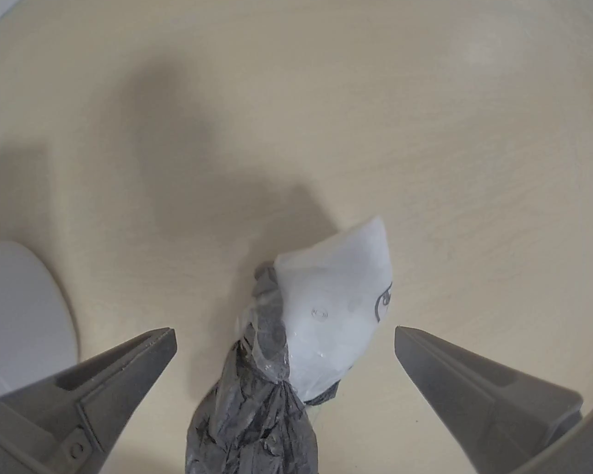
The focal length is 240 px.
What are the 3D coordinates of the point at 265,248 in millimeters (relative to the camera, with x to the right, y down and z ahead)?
(-24, 9, 185)

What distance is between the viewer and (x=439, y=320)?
211 mm

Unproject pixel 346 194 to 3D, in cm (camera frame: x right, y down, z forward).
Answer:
(4.1, -3.3, 18.8)

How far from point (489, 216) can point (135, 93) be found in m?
0.360

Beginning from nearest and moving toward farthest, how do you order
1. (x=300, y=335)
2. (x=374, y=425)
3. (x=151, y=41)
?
(x=300, y=335) → (x=151, y=41) → (x=374, y=425)

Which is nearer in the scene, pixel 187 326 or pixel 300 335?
pixel 300 335

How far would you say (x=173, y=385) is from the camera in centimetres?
18.9

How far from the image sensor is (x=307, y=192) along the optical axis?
0.605 feet

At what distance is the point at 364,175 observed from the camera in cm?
18.8

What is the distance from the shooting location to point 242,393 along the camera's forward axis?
0.121m

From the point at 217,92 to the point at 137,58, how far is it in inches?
3.76

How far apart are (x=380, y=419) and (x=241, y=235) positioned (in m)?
0.242

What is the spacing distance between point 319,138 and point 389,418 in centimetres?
29.2

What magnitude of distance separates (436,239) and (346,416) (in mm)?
194

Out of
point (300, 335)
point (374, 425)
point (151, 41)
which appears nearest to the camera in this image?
point (300, 335)

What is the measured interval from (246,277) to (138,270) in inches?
3.70

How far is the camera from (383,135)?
186 millimetres

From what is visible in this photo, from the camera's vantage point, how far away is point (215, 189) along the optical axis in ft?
0.580

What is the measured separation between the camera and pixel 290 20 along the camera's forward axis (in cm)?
16.8

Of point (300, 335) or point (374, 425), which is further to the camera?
point (374, 425)

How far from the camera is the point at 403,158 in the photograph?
0.190 metres

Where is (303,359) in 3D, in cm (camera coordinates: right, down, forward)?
(0.4, 6.6, 12.2)

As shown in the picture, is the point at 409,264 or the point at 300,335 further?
the point at 409,264
